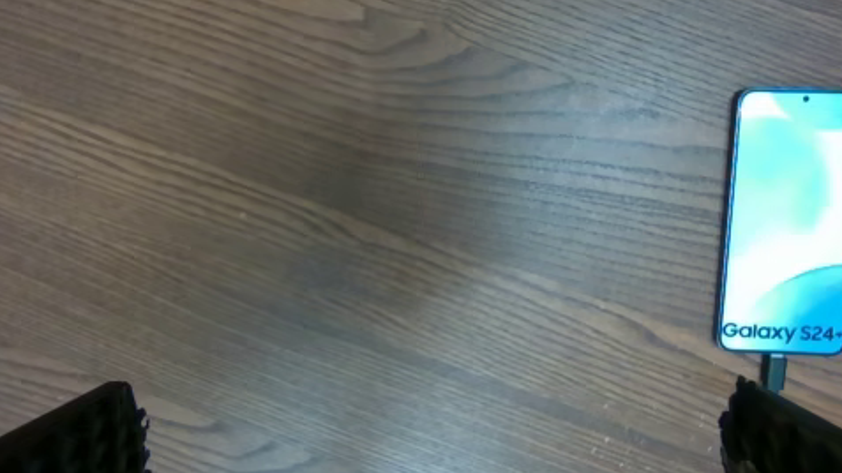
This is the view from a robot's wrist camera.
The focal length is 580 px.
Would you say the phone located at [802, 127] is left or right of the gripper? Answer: right
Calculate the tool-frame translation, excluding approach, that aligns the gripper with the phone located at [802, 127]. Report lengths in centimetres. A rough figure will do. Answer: 22 centimetres right / 3 centimetres down
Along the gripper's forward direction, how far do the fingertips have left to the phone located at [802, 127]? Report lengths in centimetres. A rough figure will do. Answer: around 25 centimetres
